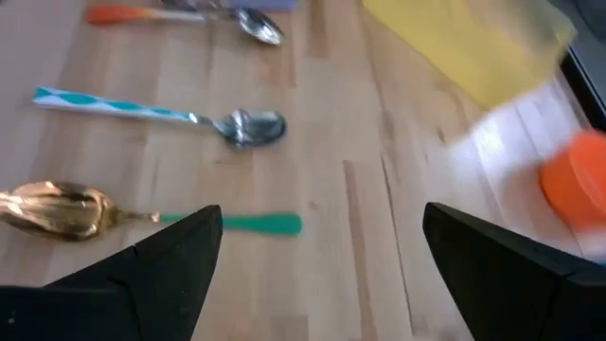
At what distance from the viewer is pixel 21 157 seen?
0.742 ft

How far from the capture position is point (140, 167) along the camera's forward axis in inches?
9.75

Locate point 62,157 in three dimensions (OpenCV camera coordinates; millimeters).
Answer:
(-184, -8, 234)

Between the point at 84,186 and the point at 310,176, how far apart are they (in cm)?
17.6

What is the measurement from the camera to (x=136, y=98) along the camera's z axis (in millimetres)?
272

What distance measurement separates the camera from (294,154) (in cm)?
29.2

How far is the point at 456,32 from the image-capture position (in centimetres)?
35.7

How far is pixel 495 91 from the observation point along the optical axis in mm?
370

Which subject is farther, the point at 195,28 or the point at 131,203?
the point at 195,28

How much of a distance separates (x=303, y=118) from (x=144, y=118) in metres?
0.15

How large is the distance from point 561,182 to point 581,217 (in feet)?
0.14

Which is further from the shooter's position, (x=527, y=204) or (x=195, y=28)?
(x=527, y=204)

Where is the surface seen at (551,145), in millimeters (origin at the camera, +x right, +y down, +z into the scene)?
(331, -31, 405)

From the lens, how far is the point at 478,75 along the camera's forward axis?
372mm

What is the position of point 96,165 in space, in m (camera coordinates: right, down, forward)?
(-0.160, -0.003, 0.239)

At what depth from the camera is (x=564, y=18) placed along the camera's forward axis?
1.372 ft

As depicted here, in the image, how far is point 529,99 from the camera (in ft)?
1.43

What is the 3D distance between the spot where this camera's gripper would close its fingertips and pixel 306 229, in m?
0.16

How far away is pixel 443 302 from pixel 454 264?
0.21m

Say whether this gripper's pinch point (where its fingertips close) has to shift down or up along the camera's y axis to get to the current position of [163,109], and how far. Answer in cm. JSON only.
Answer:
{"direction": "up", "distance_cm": 7.1}

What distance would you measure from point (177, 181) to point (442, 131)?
0.29 meters

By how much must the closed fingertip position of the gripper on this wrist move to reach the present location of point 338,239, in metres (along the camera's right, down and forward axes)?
(0.021, 0.042, 0.159)

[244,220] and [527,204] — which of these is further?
[527,204]

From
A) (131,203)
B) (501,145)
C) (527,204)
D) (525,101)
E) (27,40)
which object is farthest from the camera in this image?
(525,101)

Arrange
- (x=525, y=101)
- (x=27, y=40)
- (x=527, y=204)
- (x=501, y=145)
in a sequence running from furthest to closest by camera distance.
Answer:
1. (x=525, y=101)
2. (x=501, y=145)
3. (x=527, y=204)
4. (x=27, y=40)

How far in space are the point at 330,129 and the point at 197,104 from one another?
0.13 meters

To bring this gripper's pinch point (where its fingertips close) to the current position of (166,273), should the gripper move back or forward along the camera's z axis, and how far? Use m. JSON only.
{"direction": "back", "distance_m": 0.039}
